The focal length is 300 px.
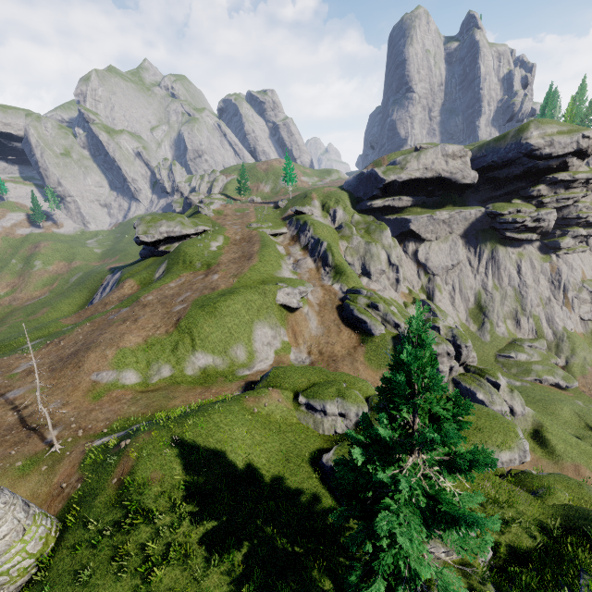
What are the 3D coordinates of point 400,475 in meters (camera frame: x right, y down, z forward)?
(2.86, 4.91, 8.07)

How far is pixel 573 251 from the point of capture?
204 ft

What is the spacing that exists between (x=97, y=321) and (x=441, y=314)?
53.3 metres

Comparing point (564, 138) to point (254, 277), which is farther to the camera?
point (564, 138)

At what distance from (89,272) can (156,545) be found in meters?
72.3

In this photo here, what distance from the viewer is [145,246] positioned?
188 feet

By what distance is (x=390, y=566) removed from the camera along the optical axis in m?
8.84

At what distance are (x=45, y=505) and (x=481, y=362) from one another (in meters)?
61.8

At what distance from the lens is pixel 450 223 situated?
204 ft

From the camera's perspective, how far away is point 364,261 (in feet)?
183

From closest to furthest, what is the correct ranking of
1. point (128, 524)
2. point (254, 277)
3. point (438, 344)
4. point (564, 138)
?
1. point (128, 524)
2. point (438, 344)
3. point (254, 277)
4. point (564, 138)

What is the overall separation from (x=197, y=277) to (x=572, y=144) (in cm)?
7090

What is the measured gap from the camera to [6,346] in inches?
1453

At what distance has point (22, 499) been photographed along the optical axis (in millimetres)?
14398

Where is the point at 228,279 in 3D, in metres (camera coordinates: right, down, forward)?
(-8.89, -2.15, 39.25)

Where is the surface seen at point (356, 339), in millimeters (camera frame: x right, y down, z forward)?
(7433, 5390, 36312)

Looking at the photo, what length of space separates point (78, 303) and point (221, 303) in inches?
1761

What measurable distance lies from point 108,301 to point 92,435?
27.9m

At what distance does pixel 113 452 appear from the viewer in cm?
1791

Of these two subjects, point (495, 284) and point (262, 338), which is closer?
point (262, 338)

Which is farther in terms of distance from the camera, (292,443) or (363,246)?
(363,246)

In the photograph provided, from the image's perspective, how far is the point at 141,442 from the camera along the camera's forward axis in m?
17.5

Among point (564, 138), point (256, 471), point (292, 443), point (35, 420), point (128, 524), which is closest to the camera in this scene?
point (128, 524)
